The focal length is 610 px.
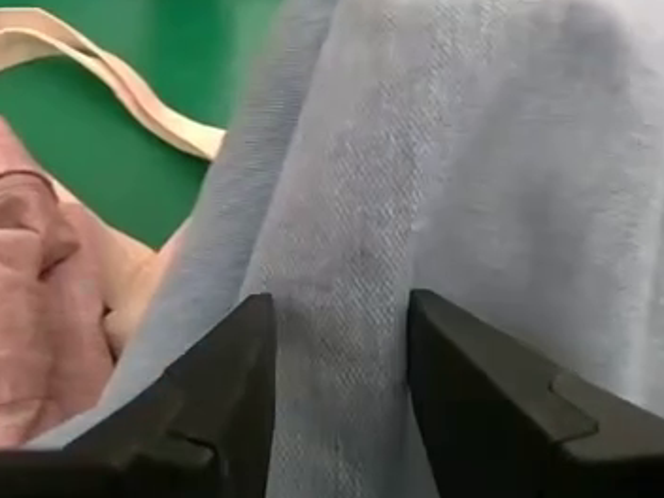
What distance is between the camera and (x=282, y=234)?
0.11 m

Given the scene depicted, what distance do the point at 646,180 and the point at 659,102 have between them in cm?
1.8

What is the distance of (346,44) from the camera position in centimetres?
11.9

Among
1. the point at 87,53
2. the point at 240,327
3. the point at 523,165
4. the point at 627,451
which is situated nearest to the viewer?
the point at 627,451

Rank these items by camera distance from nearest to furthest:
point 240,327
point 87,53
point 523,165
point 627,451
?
point 627,451 → point 240,327 → point 523,165 → point 87,53

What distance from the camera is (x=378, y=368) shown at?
4.22 inches

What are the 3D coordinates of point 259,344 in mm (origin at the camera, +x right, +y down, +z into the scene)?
(-10, 13, 86)

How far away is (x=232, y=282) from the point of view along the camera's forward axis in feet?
0.38

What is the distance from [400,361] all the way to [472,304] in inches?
0.72

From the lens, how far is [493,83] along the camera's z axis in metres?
0.12

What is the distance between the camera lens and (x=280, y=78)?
12.6 centimetres

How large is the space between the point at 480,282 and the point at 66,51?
1.138 ft

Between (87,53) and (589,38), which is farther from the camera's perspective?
(87,53)

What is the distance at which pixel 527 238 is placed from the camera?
12.0 centimetres

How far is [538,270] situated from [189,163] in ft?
0.89

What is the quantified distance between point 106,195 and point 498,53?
0.866ft

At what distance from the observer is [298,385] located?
106mm

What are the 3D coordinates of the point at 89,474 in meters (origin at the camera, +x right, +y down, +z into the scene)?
(-0.014, 0.013, 0.034)

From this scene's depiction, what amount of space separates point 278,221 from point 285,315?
1.7cm

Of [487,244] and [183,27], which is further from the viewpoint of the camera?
[183,27]

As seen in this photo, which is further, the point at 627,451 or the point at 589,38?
the point at 589,38

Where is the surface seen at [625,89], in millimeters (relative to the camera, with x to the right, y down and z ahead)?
(58, -32, 126)

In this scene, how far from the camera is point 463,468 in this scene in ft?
0.27
